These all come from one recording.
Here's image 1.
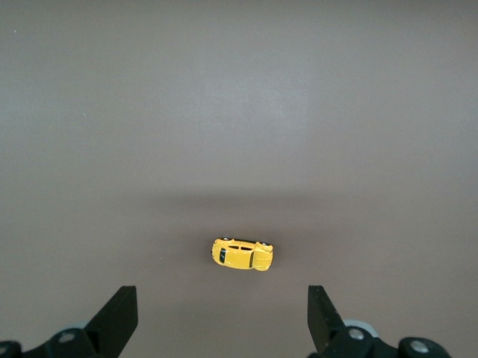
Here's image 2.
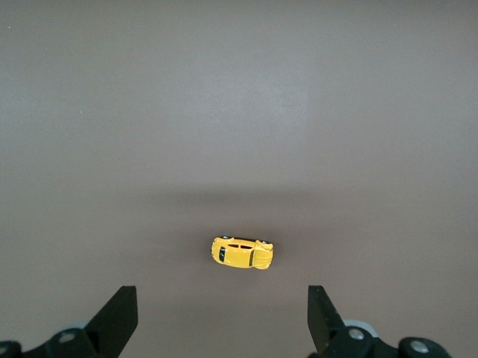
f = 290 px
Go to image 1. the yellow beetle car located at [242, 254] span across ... 4.9 centimetres
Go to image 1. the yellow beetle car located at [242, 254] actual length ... 10.8 centimetres
